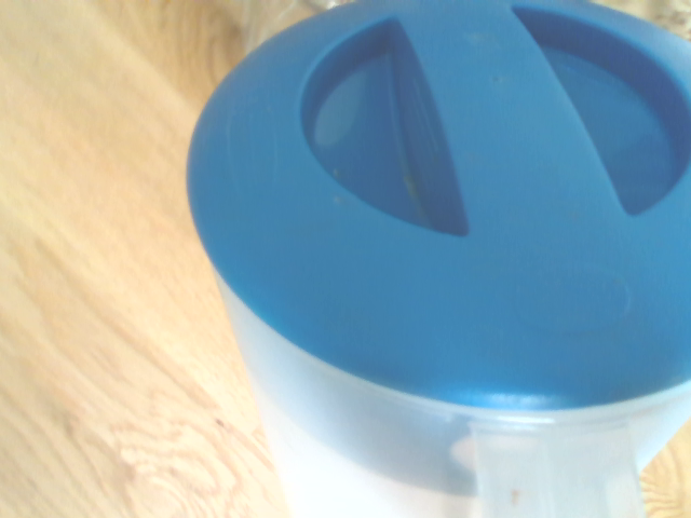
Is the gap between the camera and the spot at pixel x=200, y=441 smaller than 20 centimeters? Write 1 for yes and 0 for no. 0
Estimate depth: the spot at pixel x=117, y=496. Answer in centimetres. 35.1 centimeters.
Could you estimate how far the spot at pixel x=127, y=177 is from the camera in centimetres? 34.8 centimeters.
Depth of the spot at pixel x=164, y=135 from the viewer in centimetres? 35.2 centimeters.
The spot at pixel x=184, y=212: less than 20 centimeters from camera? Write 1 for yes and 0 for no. 0
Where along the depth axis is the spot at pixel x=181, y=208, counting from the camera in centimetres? 35.6 centimeters.
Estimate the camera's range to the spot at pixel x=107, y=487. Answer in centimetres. 34.9 centimeters.
